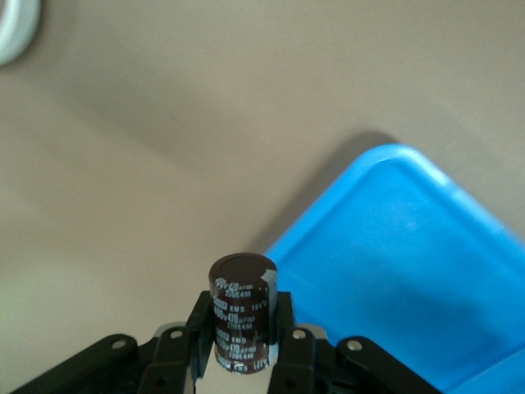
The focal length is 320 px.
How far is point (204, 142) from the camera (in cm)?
32.1
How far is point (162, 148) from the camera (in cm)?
32.9
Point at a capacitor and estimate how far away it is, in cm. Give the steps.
Location: (241, 324)
Opposite edges: (242, 253), (242, 373)
Size in the image = 373 − 253 = 120 px
Real size ≈ 5.2 cm
Distance = focal length × real size ÷ size in the image = 320 × 5.2 ÷ 120 = 13.9 cm
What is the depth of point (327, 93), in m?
0.290
